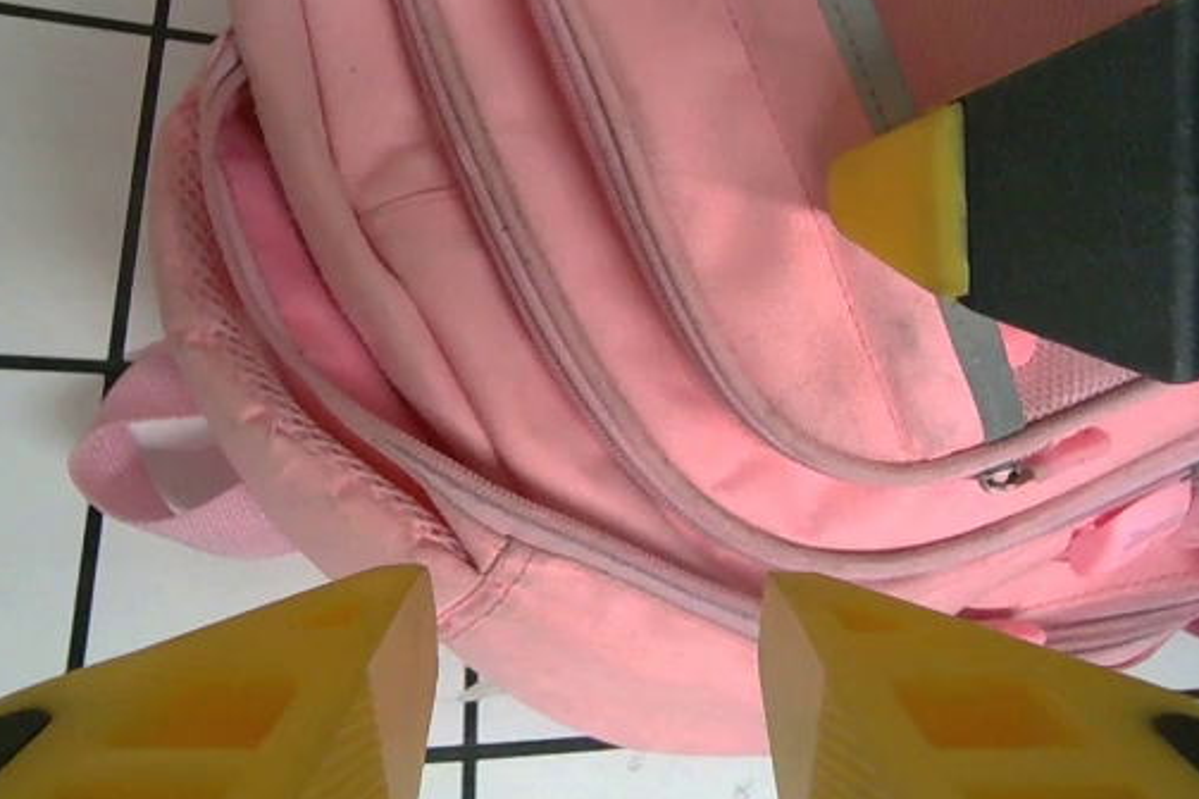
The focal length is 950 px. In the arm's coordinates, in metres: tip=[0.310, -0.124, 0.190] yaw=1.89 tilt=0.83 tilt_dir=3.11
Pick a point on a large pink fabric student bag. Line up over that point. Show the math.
Large pink fabric student bag: at (527, 325)
Going straight down, the gripper lands at: (358, 586)
Gap right in the picture ≈ 0.023 m
Gap up in the picture ≈ 0.056 m
Picture right, in the arm's axes = (cos(yaw), sin(yaw)) = (cos(1.89), sin(1.89)) = (-0.314, 0.949)
Picture up, in the arm's axes = (-sin(yaw), cos(yaw)) = (-0.949, -0.314)
Move = gap right × picture right + gap up × picture up = 0.023 × (-0.314, 0.949) + 0.056 × (-0.949, -0.314) = (-0.060, 0.004) m
Goal = tip + move = (0.310, -0.124) + (-0.060, 0.004) = (0.250, -0.120) m
Length of the move = √((-0.060)² + 0.004²) = 0.060 m
Lined up to begin with (within 0.02 m)? 0.060 ≥ 0.02, so no
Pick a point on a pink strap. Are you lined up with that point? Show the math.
Pink strap: at (151, 468)
Going straight down, the gripper lands at: (358, 586)
Gap right in the picture ≈ -0.054 m
Gap up in the picture ≈ 0.027 m
Picture right, in the arm's axes = (cos(yaw), sin(yaw)) = (cos(1.89), sin(1.89)) = (-0.314, 0.949)
Picture up, in the arm's axes = (-sin(yaw), cos(yaw)) = (-0.949, -0.314)
Move = gap right × picture right + gap up × picture up = -0.054 × (-0.314, 0.949) + 0.027 × (-0.949, -0.314) = (-0.009, -0.060) m
Goal = tip + move = (0.310, -0.124) + (-0.009, -0.060) = (0.301, -0.184) m
Length of the move = √((-0.009)² + (-0.060)²) = 0.061 m
Lined up (within 0.02 m)? 0.061 ≥ 0.02, so no
